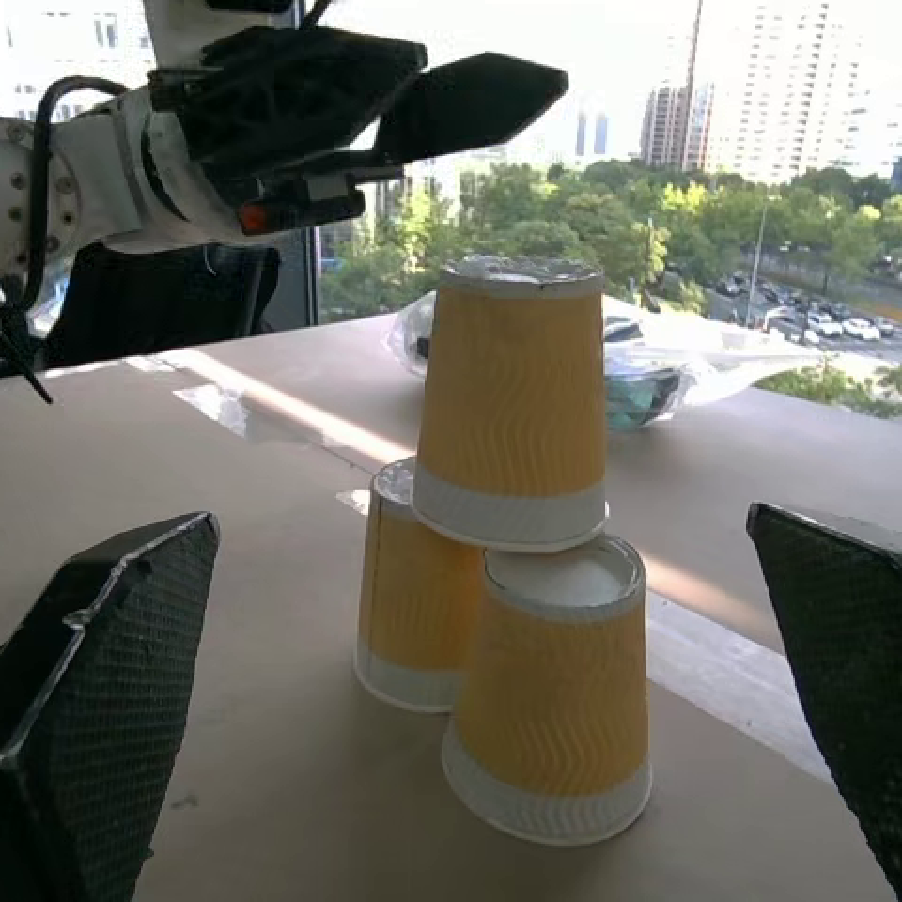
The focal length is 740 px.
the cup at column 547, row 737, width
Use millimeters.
about 61 mm
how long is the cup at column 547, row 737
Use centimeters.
about 8.9 cm
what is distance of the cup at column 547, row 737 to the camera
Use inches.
about 9.2 in
